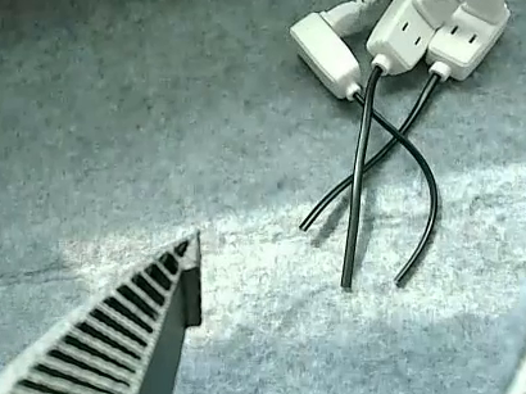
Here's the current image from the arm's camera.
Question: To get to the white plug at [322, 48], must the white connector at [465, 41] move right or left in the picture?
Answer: left

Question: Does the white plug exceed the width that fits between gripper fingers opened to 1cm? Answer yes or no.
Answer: Yes

